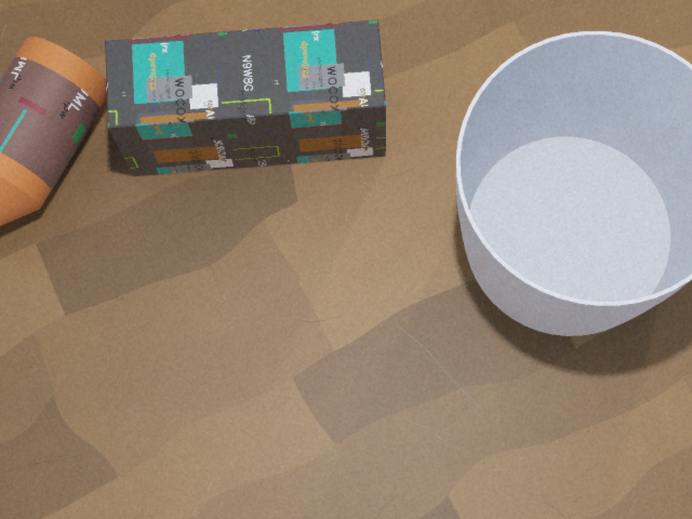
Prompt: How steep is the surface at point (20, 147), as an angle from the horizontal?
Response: 24 deg

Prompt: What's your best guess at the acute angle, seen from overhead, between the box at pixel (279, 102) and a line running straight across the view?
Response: 4 deg

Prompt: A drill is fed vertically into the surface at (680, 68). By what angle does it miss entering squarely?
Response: 87 deg

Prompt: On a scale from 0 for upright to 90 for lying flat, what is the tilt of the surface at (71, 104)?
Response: 42 deg

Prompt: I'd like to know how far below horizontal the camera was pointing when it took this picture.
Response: 75 deg

